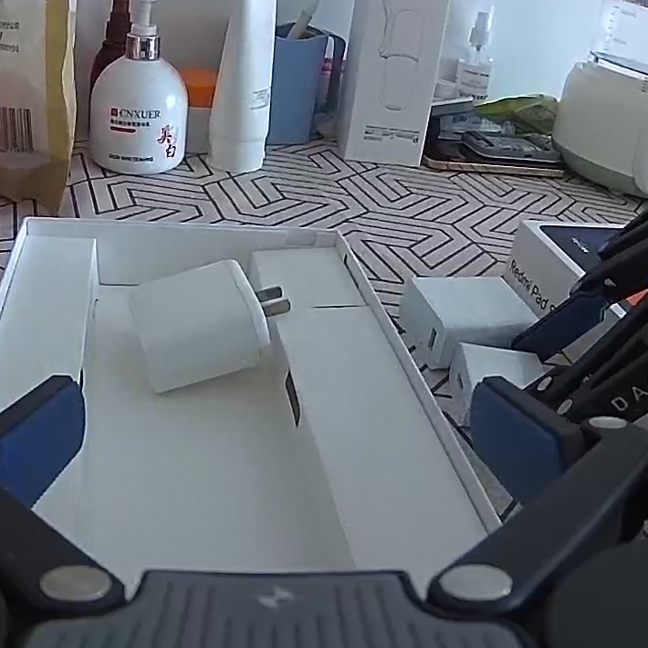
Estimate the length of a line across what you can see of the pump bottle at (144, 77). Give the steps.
Physical size ≈ 6.2 cm
Opposite edges: (99, 77), (180, 77)
Apparent size = 180 - 99 = 81 px
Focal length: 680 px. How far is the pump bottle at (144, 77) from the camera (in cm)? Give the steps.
Depth = focal length × physical size / apparent size = 680 × 6.2 / 81 = 52.0 cm
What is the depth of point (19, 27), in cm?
38.7
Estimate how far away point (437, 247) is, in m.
0.464
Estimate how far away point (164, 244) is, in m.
0.359
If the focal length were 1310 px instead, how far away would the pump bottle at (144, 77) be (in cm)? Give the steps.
Depth = focal length × physical size / apparent size = 1310 × 6.2 / 81 = 100.3 cm
